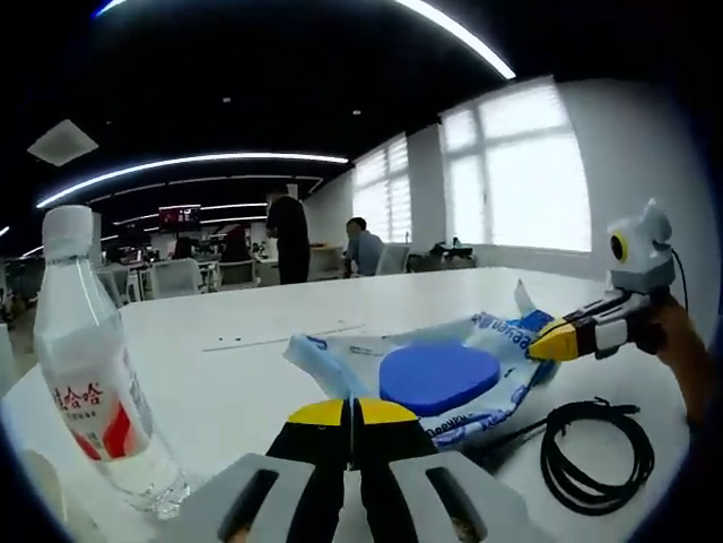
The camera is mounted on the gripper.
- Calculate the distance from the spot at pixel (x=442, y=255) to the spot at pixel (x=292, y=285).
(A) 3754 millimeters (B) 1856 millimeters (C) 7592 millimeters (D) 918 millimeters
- B
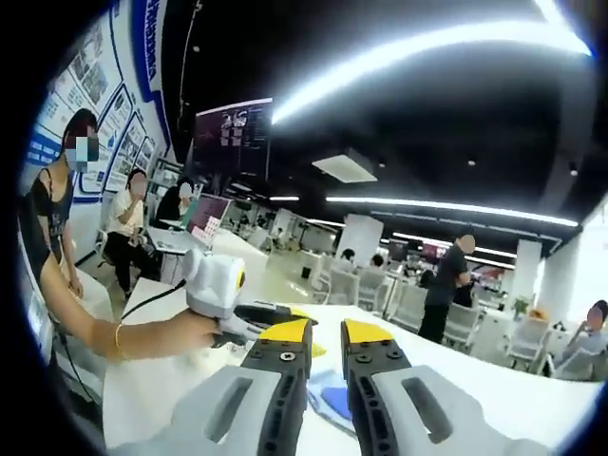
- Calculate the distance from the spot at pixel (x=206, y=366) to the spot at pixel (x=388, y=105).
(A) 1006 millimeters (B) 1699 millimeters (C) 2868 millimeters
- C
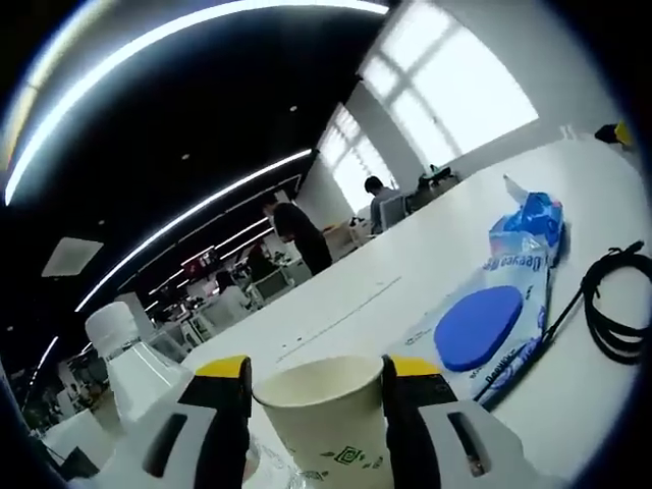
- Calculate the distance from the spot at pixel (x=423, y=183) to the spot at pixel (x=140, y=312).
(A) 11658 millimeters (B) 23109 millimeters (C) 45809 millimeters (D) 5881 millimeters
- D
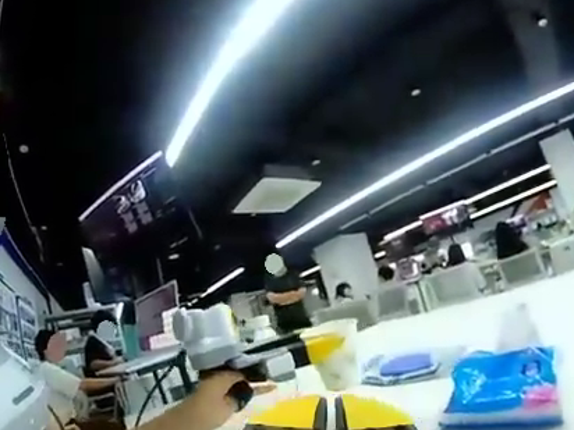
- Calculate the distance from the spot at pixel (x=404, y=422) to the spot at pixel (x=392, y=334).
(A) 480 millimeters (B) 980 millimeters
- B
